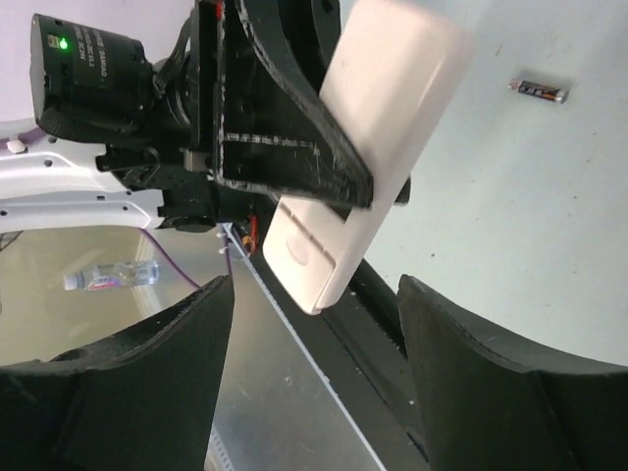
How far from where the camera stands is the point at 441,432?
98mm

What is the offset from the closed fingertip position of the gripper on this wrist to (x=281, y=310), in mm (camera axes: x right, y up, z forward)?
(-52, -86, 398)

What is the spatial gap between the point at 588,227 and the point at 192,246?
64.3 cm

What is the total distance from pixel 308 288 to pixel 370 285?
10.29 inches

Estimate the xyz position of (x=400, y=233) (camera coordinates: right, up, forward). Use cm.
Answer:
(8.5, 0.5, 39.5)

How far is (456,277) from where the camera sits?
353 mm

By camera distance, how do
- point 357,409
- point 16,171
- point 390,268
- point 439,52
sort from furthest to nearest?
point 357,409 → point 390,268 → point 16,171 → point 439,52

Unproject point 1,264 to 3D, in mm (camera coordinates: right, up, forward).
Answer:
(-643, -54, 770)

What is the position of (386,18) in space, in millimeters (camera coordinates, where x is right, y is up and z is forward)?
(24, 78, 135)

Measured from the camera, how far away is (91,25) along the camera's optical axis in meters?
0.588

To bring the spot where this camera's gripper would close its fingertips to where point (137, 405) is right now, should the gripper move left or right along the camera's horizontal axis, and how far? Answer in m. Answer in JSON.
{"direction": "left", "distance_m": 0.033}

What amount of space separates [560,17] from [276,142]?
25.2cm

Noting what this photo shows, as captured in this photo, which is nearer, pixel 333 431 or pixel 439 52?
pixel 439 52

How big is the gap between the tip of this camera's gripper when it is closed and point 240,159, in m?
0.077

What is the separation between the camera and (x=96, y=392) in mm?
58

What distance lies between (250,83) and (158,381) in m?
0.142

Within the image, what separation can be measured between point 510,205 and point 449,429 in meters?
0.265

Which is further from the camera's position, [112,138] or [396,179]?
[112,138]

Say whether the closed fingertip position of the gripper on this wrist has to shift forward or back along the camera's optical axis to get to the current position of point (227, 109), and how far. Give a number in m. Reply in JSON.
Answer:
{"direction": "forward", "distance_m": 0.031}

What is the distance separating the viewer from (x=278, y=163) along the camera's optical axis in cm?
17.6

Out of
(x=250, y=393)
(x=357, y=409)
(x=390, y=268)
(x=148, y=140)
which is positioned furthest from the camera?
(x=250, y=393)

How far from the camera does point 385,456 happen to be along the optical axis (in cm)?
42.3

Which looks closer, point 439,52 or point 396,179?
point 439,52

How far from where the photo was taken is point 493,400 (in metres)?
0.069

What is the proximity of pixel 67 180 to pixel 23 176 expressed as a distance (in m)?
0.032

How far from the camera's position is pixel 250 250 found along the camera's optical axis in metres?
0.581

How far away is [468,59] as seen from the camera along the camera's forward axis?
5.01 inches
